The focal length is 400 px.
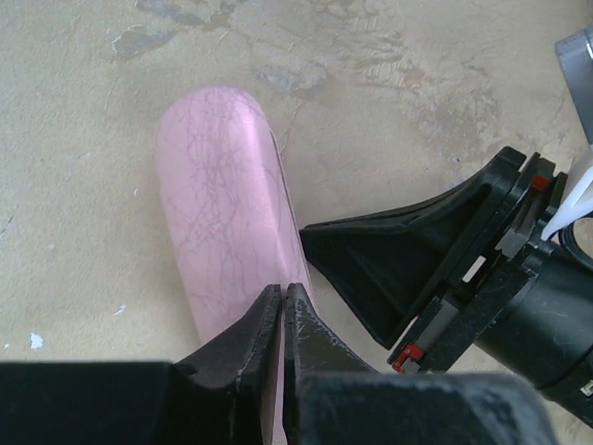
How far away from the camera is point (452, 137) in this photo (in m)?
0.297

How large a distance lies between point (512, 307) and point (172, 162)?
0.149 meters

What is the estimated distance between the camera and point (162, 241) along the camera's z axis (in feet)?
0.691

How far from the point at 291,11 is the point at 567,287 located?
8.15 inches

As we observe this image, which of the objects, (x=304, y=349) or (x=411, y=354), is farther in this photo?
(x=411, y=354)

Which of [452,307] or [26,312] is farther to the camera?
[26,312]

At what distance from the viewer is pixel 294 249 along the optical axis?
155 millimetres

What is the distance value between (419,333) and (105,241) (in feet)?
0.507

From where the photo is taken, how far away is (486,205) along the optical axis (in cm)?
14.8

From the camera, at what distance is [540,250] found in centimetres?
13.0

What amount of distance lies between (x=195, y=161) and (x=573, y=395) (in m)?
0.174

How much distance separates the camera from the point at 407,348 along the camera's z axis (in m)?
0.178

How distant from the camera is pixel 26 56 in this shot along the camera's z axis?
0.186 meters

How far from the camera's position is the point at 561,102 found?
0.354 m

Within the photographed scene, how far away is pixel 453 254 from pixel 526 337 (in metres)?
0.041

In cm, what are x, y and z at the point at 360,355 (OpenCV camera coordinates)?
(4.2, 8.7, 26.3)

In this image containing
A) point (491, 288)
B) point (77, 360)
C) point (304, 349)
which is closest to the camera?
point (304, 349)

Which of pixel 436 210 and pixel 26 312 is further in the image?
pixel 26 312

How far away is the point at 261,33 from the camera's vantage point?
234 mm

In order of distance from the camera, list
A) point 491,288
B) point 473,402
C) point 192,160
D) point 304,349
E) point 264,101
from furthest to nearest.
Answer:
point 264,101 → point 192,160 → point 491,288 → point 304,349 → point 473,402

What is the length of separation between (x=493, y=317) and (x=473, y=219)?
0.038 metres

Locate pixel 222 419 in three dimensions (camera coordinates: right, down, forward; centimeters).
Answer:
(-0.9, 2.4, 4.8)

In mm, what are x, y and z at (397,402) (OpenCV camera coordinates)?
(8, 15, 32)
